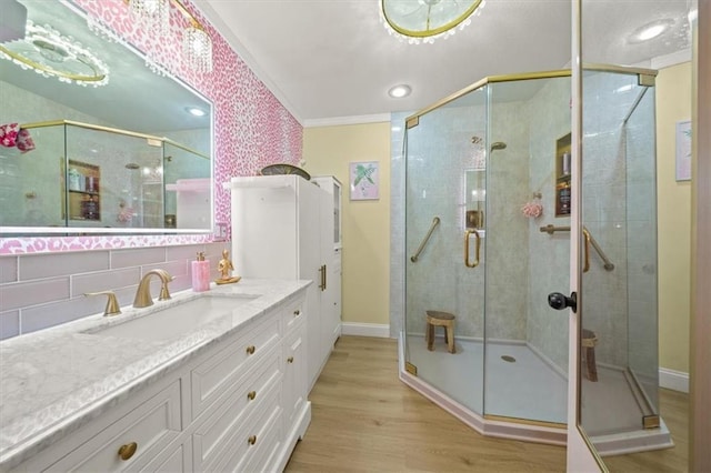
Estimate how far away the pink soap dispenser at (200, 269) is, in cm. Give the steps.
Opposite edges: (199, 251), (201, 292)
True size ≈ 21.5 cm
Size in the image = √((201 − 199)² + (292 − 251)²) = 41 px
Focal length ≈ 250 px
Depth = focal length × true size / size in the image = 250 × 21.5 / 41 = 131.1 cm
